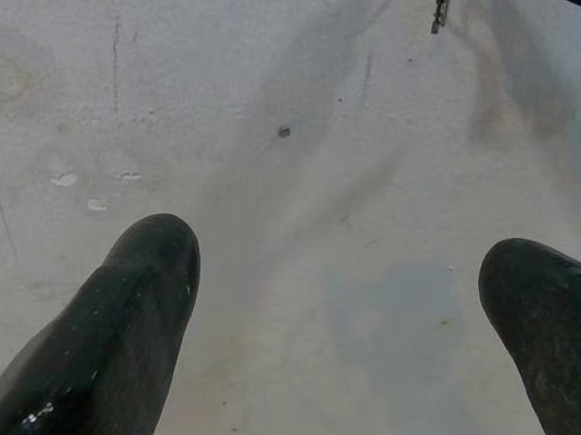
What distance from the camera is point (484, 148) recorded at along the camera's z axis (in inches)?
13.64

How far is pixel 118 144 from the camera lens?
1.059ft

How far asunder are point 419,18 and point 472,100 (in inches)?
2.83

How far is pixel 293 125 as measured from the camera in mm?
326

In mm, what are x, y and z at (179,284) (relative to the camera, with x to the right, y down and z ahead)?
(-21, 13, 89)

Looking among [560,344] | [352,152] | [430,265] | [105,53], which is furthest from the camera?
[430,265]

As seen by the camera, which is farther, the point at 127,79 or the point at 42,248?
the point at 42,248

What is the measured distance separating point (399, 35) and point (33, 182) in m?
0.271

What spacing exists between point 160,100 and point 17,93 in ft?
0.289

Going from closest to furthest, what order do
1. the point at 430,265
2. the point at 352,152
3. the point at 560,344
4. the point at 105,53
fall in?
1. the point at 560,344
2. the point at 105,53
3. the point at 352,152
4. the point at 430,265

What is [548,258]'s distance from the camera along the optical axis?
8.4 cm

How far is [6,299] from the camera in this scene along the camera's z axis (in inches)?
14.65

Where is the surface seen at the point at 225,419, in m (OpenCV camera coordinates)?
(-0.064, 0.202, 0.459)

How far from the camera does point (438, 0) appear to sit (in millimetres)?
294

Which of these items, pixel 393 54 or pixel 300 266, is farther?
pixel 300 266

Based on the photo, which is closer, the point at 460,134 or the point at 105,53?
the point at 105,53

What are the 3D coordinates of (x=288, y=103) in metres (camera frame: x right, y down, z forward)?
(-0.001, -0.078, 0.319)

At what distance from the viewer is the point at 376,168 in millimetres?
347

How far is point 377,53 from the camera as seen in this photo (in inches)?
12.10

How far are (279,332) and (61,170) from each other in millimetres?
220

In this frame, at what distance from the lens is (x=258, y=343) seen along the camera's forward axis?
418 mm

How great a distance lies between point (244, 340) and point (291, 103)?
216mm

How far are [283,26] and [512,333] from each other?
25.8 cm
